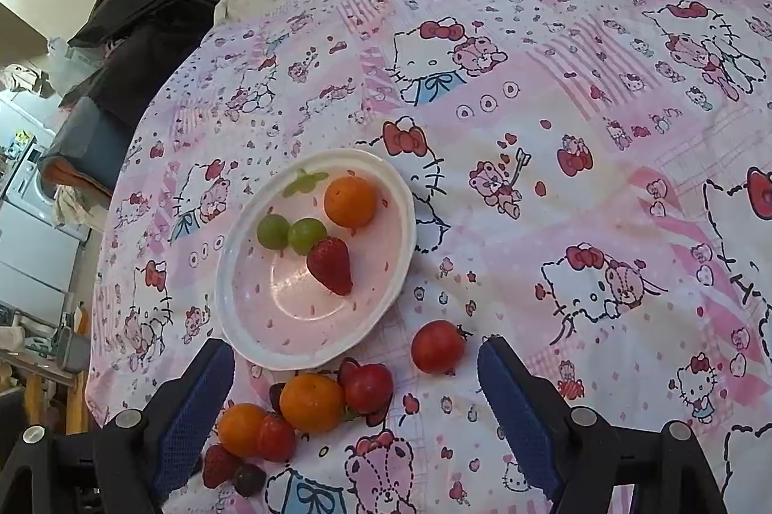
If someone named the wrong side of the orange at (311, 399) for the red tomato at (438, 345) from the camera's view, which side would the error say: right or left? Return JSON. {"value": "left"}
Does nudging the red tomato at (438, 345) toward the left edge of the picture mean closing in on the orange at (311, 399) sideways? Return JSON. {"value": "yes"}
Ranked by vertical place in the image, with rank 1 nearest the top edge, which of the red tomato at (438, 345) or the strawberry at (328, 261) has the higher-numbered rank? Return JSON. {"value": "the red tomato"}
